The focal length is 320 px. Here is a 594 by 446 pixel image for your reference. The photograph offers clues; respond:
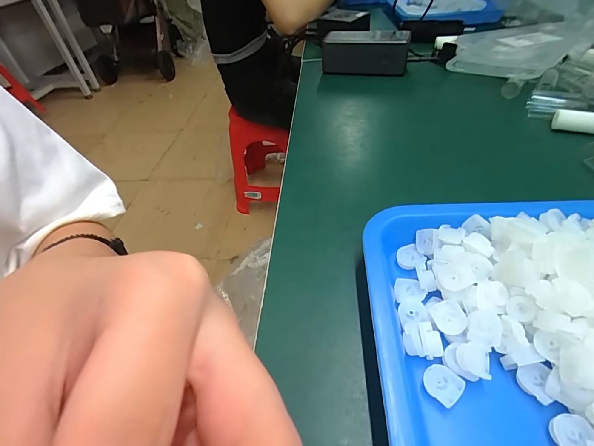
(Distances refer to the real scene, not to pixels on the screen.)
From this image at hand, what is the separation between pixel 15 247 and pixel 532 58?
0.625 m

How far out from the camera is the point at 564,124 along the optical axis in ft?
1.118

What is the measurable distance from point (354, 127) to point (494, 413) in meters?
0.314

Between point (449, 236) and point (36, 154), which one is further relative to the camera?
point (36, 154)

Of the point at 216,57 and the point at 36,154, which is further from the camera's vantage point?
the point at 216,57

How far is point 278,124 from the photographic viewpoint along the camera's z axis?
1.044 metres

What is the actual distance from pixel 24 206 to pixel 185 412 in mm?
240

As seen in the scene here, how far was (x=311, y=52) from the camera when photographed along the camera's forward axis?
1.976 ft

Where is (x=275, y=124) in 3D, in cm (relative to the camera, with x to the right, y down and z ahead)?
(-7.0, -32.7, 105.5)

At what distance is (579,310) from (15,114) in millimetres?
387

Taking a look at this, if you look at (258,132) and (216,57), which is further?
(258,132)

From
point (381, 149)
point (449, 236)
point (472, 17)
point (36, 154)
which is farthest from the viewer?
point (472, 17)

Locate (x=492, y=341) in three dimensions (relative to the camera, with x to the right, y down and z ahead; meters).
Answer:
(0.106, 0.064, 0.172)

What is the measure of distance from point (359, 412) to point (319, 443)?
26 mm

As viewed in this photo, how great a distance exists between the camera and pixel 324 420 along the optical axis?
0.552ft

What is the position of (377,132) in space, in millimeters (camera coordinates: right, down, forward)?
(96, -108, 378)

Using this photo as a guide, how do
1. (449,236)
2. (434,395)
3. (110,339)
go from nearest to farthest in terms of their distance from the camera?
(110,339) < (434,395) < (449,236)

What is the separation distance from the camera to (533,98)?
1.229 ft

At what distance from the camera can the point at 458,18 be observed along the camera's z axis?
2.118 ft

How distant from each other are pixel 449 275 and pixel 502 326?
1.45 inches

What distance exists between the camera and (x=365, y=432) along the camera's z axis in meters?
0.161

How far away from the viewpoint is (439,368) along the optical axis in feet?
0.558

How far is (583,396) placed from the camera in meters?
0.147
